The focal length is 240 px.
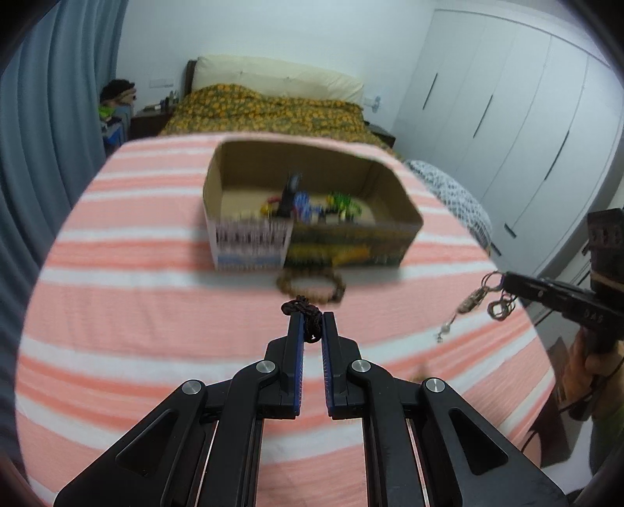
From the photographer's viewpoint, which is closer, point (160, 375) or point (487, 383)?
point (160, 375)

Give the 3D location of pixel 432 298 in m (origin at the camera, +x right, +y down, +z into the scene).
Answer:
(0.189, 0.062, 0.334)

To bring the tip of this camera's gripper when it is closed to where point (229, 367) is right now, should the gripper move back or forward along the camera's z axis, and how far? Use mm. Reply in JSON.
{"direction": "forward", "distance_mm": 76}

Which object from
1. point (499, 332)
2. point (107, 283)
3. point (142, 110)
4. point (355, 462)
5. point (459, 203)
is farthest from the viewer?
point (142, 110)

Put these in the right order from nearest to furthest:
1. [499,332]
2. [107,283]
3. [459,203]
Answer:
1. [107,283]
2. [499,332]
3. [459,203]

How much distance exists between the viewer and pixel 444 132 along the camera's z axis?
1.895 metres

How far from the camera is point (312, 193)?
445 millimetres

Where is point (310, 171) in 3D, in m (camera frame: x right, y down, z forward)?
(0.002, -0.157, 0.418)

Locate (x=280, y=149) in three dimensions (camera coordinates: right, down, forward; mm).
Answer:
(-48, -183, 374)

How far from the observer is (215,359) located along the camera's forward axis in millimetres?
208

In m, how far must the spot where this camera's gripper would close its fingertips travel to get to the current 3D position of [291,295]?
0.153

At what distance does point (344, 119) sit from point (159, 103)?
5.978 ft

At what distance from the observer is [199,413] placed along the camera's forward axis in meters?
0.058

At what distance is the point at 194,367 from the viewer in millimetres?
195

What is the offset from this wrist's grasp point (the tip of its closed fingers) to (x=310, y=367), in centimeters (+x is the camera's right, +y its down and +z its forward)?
(0.1, 7.7, 9.6)

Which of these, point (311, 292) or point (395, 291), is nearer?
point (311, 292)

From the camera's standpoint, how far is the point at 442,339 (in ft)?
0.932

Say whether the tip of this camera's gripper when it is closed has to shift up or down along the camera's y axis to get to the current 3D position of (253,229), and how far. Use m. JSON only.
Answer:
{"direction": "up", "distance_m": 0.064}

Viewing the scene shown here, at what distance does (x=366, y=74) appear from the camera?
1.992 m

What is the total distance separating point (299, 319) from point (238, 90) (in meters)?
2.121

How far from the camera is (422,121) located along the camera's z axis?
6.959 ft

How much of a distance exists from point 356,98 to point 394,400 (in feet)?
8.775

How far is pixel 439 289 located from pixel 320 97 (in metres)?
2.269

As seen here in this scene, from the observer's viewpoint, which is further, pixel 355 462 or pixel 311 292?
pixel 311 292

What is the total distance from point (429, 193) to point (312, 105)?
1.811m

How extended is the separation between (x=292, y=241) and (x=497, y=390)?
36.8 centimetres

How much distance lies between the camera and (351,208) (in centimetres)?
42.7
